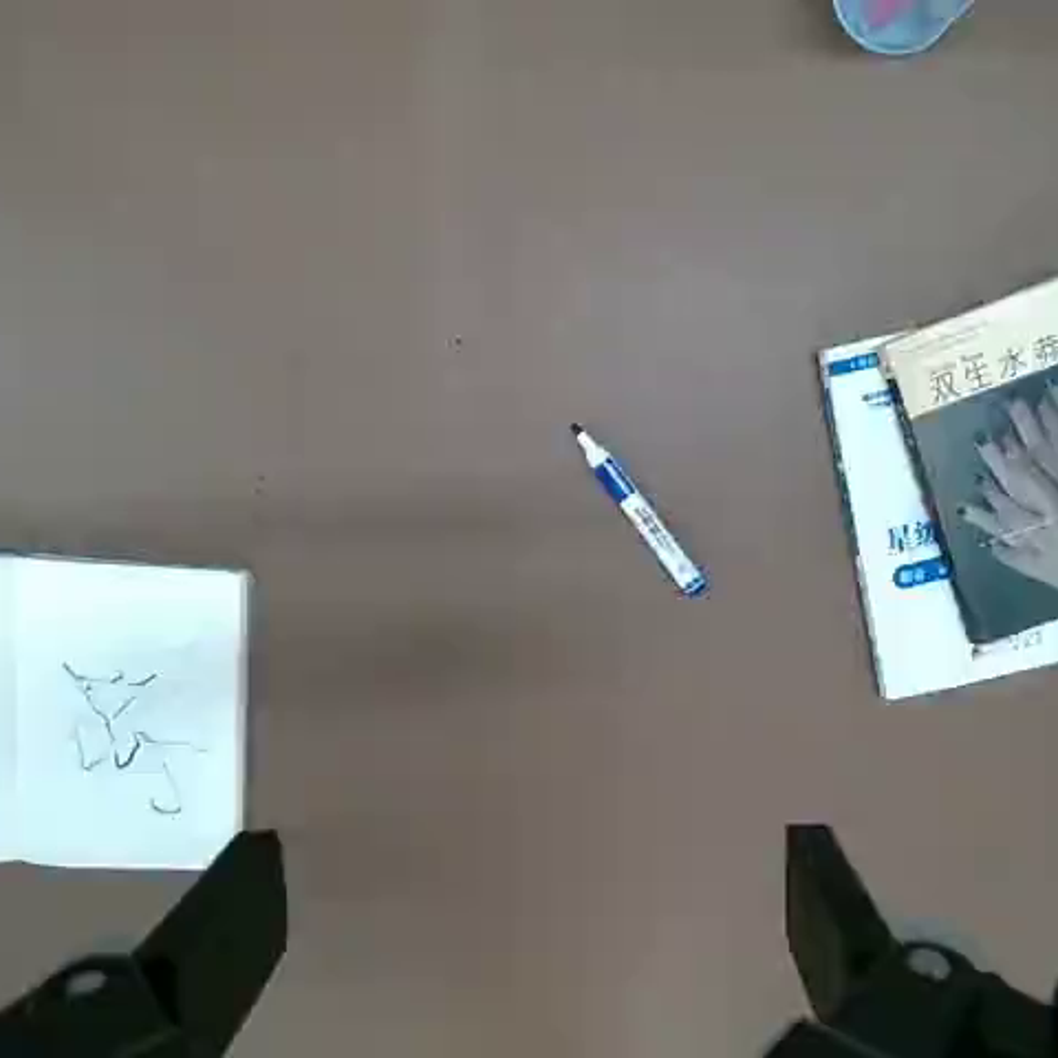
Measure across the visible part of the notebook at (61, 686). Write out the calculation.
Actual size: about 20.9 cm
Opposite edges: (54, 865), (67, 561)
Apparent size = sqrt((67 - 54)^2 + (865 - 561)^2) = 304 px
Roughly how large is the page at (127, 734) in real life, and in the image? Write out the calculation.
Actual size: about 20.8 cm
Opposite edges: (124, 867), (131, 565)
Apparent size = sqrt((131 - 124)^2 + (867 - 565)^2) = 302 px
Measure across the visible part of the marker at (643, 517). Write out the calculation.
Actual size: about 13.8 cm
Opposite edges: (573, 424), (700, 593)
Apparent size = sqrt((700 - 573)^2 + (593 - 424)^2) = 211 px
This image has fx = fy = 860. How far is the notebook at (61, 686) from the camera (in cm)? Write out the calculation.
Depth = focal length * actual size / apparent size = 860 * 20.9 / 304 = 59.1 cm
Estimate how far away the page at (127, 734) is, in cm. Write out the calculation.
Depth = focal length * actual size / apparent size = 860 * 20.8 / 302 = 59.2 cm
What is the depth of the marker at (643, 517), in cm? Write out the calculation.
Depth = focal length * actual size / apparent size = 860 * 13.8 / 211 = 56.2 cm
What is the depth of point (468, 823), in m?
0.59
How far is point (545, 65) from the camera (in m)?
0.52
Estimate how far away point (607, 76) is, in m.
0.52
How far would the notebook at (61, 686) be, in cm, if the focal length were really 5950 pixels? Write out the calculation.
Depth = focal length * actual size / apparent size = 5950 * 20.9 / 304 = 409.1 cm
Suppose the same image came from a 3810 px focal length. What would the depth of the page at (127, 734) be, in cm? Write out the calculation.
Depth = focal length * actual size / apparent size = 3810 * 20.8 / 302 = 262.4 cm
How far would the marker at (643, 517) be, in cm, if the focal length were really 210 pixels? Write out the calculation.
Depth = focal length * actual size / apparent size = 210 * 13.8 / 211 = 13.7 cm
